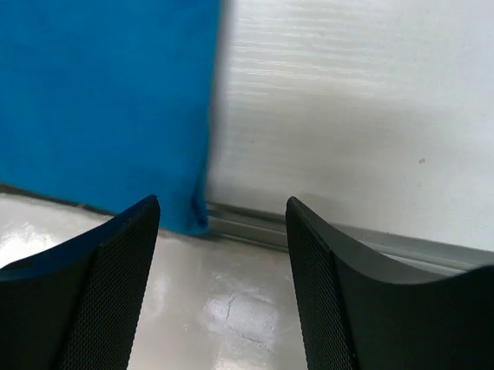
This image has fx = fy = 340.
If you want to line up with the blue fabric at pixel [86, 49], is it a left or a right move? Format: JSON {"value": "left"}
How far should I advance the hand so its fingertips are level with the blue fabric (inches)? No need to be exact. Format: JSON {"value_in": 2}
